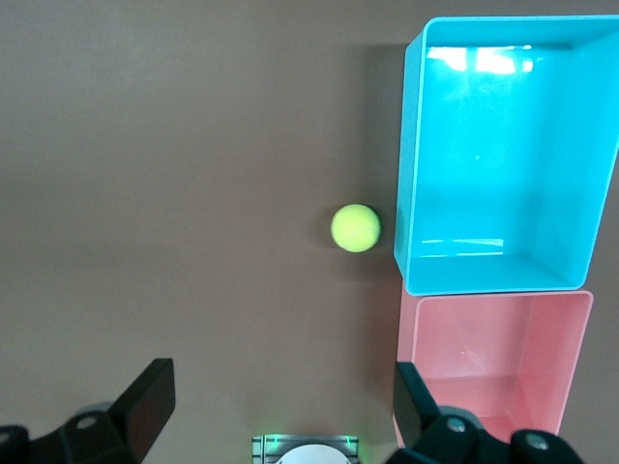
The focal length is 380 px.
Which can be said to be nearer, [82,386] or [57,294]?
[57,294]

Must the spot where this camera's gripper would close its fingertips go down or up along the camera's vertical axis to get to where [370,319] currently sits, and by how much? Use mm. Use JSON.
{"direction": "down", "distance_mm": 80}

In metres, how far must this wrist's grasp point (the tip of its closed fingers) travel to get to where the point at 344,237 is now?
0.357

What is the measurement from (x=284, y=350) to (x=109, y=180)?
372mm

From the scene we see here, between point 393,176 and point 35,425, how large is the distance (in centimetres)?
73.4

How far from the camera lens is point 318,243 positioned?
562 millimetres

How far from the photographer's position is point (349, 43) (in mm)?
477

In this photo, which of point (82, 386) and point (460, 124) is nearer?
point (460, 124)

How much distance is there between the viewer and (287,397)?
2.133ft

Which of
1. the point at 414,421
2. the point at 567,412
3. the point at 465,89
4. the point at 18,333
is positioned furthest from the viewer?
the point at 567,412

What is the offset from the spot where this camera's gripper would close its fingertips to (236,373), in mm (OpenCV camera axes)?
(-116, 177, 466)

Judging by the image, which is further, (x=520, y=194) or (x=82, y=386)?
(x=82, y=386)

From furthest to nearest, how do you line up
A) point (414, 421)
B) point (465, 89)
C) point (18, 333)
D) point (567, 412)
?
point (567, 412)
point (18, 333)
point (465, 89)
point (414, 421)

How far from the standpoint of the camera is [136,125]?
0.497 m

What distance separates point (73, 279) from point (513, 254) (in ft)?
2.226

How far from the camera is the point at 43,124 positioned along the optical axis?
0.491 m

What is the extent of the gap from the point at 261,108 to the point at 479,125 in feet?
0.989

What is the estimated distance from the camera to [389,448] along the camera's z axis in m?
0.698

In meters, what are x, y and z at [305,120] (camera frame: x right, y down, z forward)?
(-0.009, -0.153, 0.506)

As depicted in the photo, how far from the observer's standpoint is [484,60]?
0.492m

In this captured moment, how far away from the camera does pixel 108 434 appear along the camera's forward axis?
0.102 meters

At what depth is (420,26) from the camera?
0.475m

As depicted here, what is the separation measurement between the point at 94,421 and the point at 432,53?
52.7cm

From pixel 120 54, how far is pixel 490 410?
822mm

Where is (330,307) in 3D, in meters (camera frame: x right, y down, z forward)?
(0.029, 0.119, 0.598)

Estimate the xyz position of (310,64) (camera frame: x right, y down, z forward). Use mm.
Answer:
(-1, -220, 483)

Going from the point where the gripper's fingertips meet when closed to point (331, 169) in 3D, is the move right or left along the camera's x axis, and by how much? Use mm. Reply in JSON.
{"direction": "right", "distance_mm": 38}
